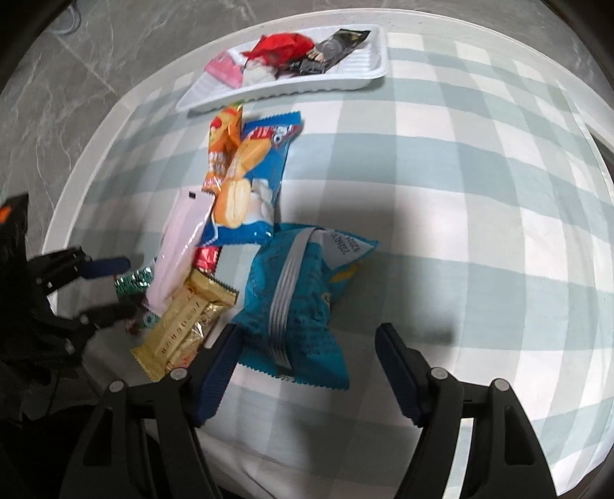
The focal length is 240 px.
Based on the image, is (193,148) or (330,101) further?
(193,148)

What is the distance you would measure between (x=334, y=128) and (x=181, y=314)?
0.654ft

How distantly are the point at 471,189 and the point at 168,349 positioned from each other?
9.89 inches

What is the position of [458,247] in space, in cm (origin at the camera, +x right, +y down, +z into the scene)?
(10.3, -1.1, 13.3)

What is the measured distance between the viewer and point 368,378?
0.423 ft

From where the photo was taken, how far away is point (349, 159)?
6.80 inches

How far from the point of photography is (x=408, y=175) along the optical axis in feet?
0.512

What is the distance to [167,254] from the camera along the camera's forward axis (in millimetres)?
162

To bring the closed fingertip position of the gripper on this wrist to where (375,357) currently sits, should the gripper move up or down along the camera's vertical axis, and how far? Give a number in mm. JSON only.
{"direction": "down", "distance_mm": 22}

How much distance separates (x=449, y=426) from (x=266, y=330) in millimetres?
84

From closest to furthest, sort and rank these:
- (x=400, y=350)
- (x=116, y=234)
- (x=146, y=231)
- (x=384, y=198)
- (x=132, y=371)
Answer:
(x=400, y=350) → (x=384, y=198) → (x=132, y=371) → (x=146, y=231) → (x=116, y=234)

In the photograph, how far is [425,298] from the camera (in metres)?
0.132

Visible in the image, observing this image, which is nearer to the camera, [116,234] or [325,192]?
[325,192]

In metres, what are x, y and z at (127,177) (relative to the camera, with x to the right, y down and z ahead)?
(-0.294, -0.141, 0.280)

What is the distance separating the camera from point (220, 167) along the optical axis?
17.7 cm

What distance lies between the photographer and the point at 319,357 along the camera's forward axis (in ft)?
0.323

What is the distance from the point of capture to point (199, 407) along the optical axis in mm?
59

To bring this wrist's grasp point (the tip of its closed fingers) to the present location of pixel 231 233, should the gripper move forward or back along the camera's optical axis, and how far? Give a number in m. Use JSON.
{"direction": "forward", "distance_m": 0.023}

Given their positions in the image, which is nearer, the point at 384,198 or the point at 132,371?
the point at 384,198

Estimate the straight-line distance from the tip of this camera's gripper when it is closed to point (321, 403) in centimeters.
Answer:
5.5

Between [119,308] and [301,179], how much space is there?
18.5 cm

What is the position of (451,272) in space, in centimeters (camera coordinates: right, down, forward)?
(9.4, 0.6, 13.1)

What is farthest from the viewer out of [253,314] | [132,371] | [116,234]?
[116,234]

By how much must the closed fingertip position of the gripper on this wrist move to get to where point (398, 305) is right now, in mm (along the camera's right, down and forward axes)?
(56, -10, 7)

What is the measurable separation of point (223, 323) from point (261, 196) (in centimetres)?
9.5

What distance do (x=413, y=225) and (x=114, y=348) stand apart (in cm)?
32.9

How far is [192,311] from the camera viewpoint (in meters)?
0.147
